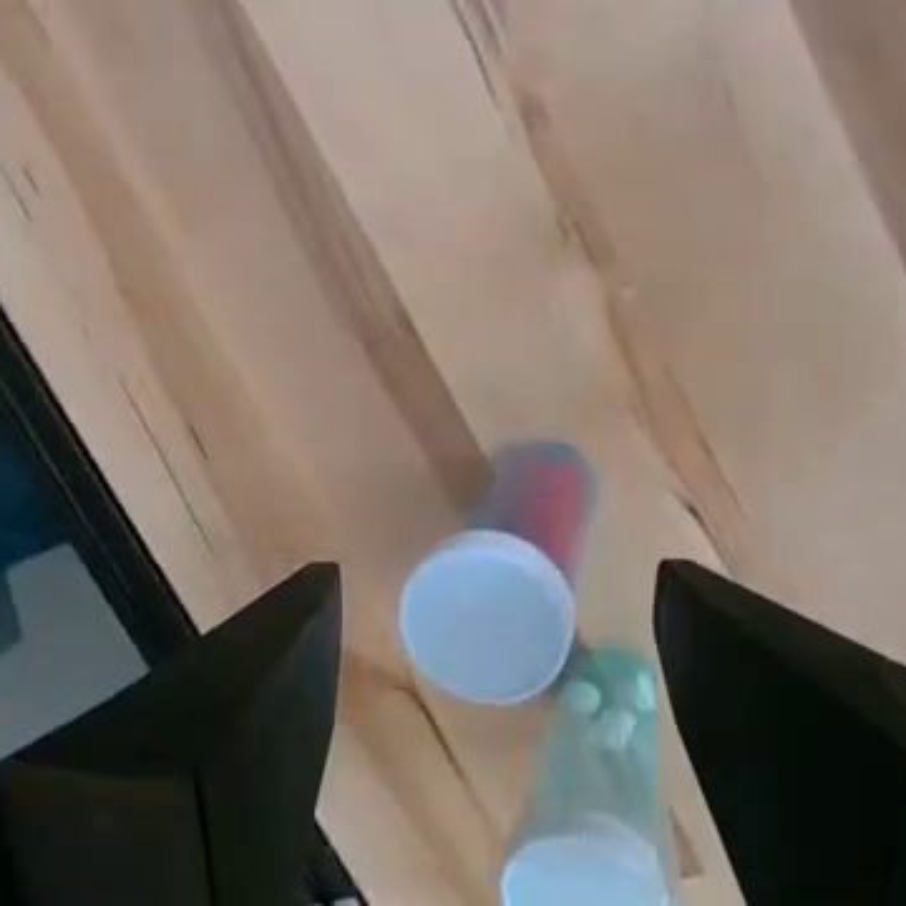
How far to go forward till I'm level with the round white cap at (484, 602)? 1.3 cm
